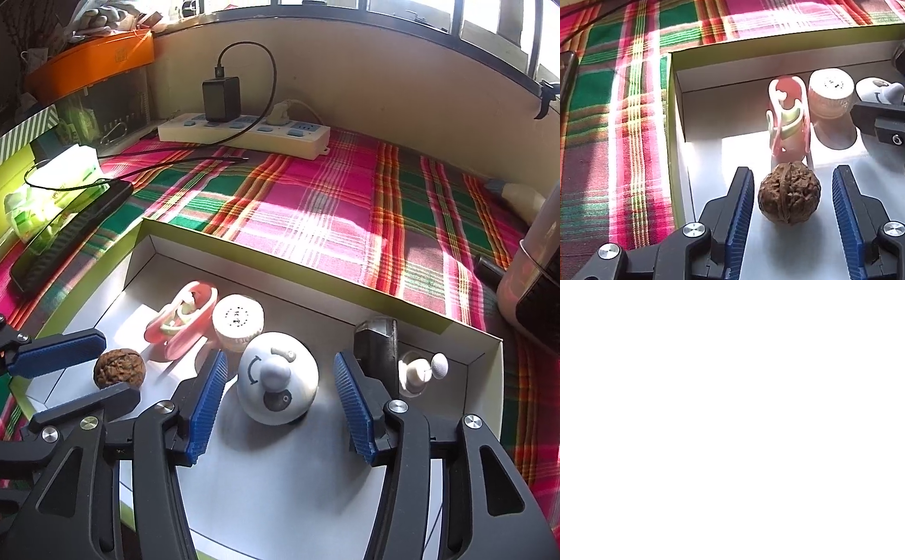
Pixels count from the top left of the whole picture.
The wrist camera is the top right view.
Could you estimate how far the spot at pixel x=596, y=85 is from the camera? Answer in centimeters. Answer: 20.7 cm
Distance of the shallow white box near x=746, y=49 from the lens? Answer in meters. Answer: 0.171 m
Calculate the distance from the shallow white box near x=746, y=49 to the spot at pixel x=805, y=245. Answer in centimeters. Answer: 11.6 cm
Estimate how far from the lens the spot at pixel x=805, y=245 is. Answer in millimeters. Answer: 129 mm
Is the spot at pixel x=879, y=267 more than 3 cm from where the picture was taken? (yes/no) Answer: Yes
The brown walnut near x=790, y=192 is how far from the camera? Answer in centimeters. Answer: 12.2 cm
